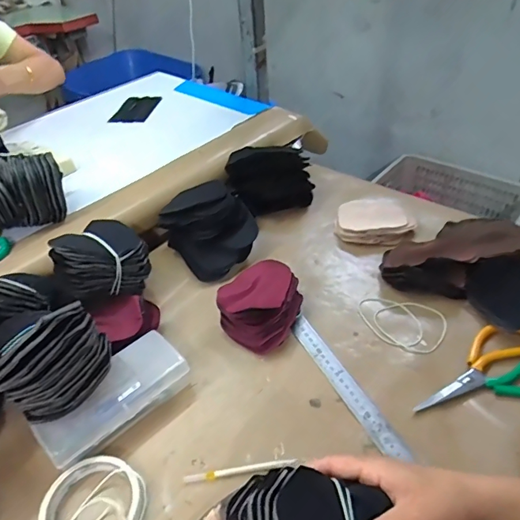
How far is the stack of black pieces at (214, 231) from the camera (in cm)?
68.9
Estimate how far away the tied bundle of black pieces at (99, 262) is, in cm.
60.7
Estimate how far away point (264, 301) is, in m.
0.57
